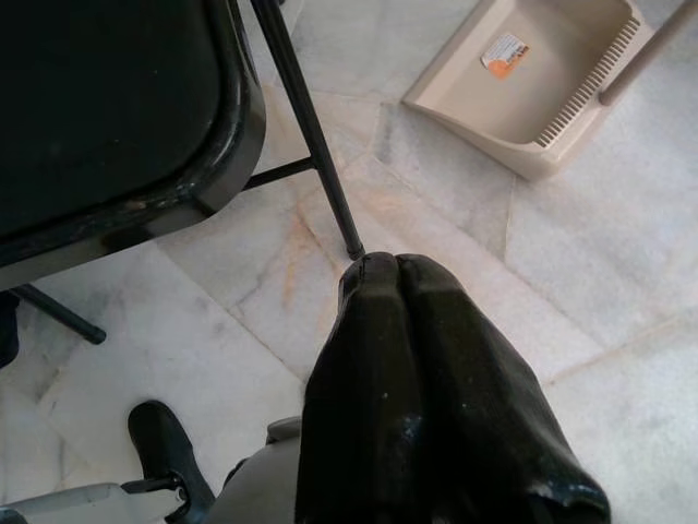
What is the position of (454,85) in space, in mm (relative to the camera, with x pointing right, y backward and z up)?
(149, -636, 250)

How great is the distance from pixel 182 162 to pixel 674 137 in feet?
2.189

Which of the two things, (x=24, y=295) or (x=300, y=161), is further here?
(x=24, y=295)

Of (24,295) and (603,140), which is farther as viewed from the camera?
(603,140)

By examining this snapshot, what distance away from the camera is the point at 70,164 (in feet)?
0.763

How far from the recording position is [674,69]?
2.016 feet

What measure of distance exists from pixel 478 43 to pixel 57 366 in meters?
0.781

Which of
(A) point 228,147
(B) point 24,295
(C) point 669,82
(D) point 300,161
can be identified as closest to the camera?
(A) point 228,147

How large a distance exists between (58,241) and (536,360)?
563 mm

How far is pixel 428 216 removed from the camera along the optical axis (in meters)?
0.631

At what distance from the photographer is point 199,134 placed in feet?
0.745

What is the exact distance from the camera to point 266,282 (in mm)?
638

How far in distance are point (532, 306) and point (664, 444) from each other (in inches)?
9.33

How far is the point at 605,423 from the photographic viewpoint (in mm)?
579

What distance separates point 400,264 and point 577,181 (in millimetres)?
614

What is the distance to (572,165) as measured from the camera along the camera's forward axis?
617 mm

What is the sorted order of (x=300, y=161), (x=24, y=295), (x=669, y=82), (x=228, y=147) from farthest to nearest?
1. (x=669, y=82)
2. (x=24, y=295)
3. (x=300, y=161)
4. (x=228, y=147)

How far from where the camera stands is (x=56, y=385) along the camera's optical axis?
65.1 centimetres

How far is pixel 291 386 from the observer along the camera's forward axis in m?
0.616

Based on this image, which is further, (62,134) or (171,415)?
(171,415)

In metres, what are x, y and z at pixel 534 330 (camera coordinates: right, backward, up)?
(0.250, -0.600, -0.098)

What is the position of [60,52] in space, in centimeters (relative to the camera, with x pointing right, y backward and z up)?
(-16.1, -24.2, 11.4)

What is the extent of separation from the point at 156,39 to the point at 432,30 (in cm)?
52.4
